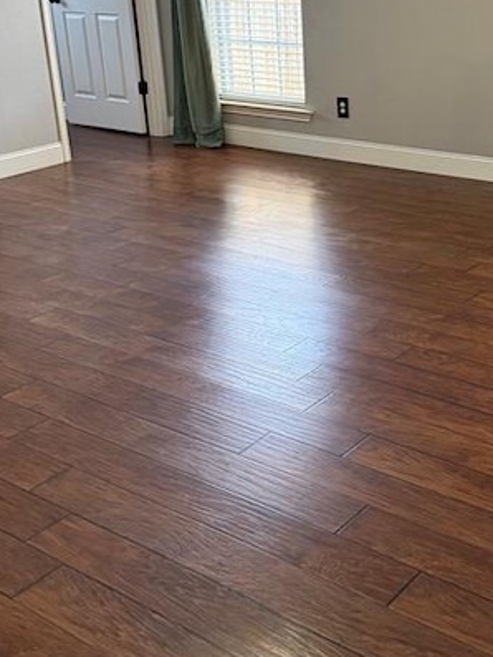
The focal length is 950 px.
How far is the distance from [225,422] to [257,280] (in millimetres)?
1192

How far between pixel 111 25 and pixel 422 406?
4.55m

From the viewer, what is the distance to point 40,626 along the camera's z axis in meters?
2.12

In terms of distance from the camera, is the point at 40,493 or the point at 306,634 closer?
the point at 306,634

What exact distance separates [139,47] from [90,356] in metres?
3.70

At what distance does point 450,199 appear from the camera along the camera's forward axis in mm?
4897

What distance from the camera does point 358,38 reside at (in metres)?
5.40

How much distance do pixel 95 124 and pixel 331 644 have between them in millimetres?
5661

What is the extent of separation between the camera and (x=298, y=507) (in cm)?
244

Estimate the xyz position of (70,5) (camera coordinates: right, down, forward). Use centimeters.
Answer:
(-125, -230, 676)

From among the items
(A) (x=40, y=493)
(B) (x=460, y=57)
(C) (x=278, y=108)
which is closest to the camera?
(A) (x=40, y=493)

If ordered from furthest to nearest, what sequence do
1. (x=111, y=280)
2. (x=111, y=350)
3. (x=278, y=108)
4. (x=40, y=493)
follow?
(x=278, y=108)
(x=111, y=280)
(x=111, y=350)
(x=40, y=493)

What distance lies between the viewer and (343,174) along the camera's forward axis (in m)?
5.48

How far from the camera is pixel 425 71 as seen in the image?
17.0 feet

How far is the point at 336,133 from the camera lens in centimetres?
574

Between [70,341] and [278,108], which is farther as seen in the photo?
[278,108]

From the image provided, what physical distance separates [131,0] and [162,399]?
4.13 meters

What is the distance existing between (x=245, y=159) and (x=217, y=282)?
85.3 inches

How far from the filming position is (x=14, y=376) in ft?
10.8

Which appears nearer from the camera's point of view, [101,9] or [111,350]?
[111,350]

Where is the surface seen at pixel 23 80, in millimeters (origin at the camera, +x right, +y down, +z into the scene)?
(-1343, -1509, 5801)

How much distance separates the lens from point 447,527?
2313 mm

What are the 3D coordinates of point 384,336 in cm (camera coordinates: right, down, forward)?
(50, 3, 337)
